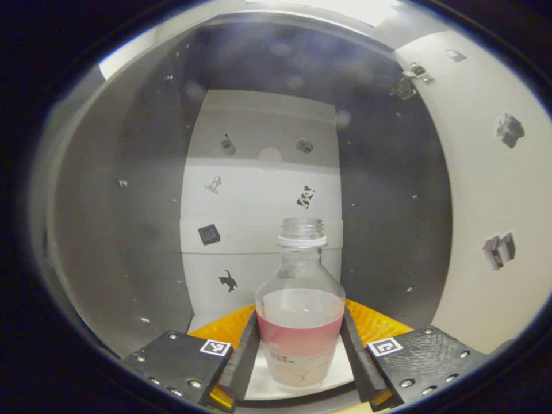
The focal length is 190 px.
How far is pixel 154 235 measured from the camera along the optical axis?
213mm

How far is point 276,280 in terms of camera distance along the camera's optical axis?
108mm

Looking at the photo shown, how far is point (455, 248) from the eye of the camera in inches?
5.35

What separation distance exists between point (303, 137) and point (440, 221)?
37.7cm

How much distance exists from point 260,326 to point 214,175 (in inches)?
13.52

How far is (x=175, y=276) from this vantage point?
0.917 feet

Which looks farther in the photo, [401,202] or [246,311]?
[401,202]

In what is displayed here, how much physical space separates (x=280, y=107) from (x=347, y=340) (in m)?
0.531

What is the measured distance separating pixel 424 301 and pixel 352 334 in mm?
208

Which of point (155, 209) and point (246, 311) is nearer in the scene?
point (246, 311)

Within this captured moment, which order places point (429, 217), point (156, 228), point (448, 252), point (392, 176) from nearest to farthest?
point (448, 252) → point (429, 217) → point (156, 228) → point (392, 176)

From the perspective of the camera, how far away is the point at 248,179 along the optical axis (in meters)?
0.393

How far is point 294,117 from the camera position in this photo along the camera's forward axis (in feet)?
1.423

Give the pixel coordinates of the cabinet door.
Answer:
(499, 190)

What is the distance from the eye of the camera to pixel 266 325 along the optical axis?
0.316 ft

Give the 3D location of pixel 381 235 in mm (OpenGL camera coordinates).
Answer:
(192, -60, -292)

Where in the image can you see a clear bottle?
(301, 321)

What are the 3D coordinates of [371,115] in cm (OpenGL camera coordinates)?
(19.3, 22.4, -30.4)

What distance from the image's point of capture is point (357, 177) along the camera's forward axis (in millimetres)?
372
